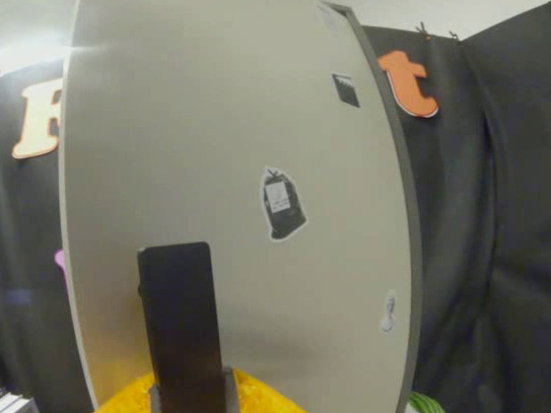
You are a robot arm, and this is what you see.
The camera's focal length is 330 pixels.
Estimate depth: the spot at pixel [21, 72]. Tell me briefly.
The camera is separated from the spot at pixel [21, 72] by 795mm.
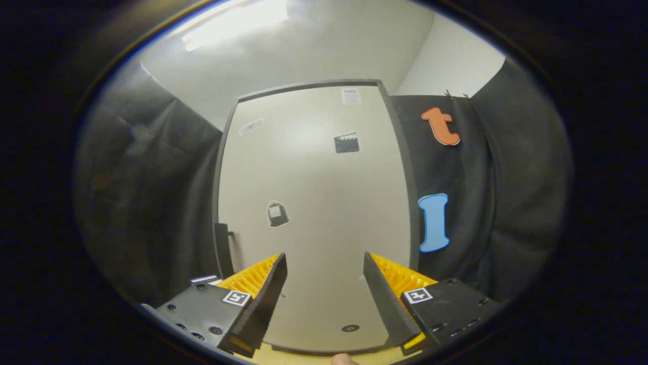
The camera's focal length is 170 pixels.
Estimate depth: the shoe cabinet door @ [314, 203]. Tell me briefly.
The camera is separated from the shoe cabinet door @ [314, 203] by 262mm.
